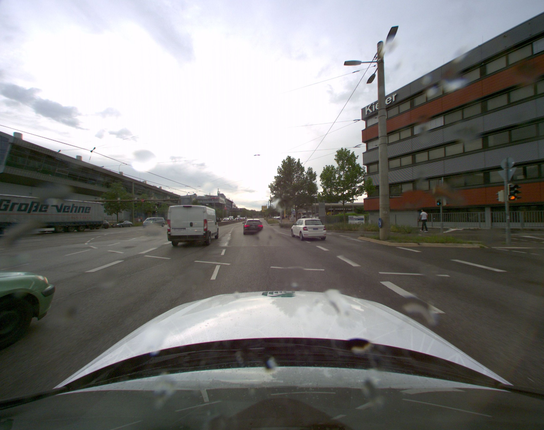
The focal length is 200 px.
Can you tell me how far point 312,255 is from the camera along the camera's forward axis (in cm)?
799

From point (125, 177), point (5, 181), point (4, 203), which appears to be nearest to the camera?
point (4, 203)

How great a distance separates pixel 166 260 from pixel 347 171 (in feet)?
61.1

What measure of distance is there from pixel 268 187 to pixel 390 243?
75.8 ft

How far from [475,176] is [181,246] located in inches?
1239

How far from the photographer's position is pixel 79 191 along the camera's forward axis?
2120 inches

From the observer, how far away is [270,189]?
32.3 metres

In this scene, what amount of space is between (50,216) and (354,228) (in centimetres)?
3408

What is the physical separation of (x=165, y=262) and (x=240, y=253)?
2.84 meters

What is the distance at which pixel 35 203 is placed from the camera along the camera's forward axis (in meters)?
22.2

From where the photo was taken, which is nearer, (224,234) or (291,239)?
(291,239)

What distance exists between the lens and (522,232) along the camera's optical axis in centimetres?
1422

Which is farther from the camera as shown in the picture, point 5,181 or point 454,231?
point 5,181

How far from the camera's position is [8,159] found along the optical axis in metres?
35.5

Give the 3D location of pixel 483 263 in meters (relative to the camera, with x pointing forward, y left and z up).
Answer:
(6.28, -6.40, -1.50)

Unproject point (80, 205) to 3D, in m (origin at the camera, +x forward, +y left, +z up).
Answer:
(27.16, 26.07, 1.06)

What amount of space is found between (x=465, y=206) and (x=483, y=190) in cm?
236

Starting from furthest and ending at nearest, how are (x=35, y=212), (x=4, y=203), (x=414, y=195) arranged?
(x=414, y=195) → (x=35, y=212) → (x=4, y=203)

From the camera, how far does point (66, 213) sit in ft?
83.4

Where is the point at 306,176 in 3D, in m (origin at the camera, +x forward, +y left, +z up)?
(31.63, -4.85, 5.65)

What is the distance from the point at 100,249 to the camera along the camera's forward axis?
35.0ft

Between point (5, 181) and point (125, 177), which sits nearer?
point (5, 181)

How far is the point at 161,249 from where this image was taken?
10403 millimetres
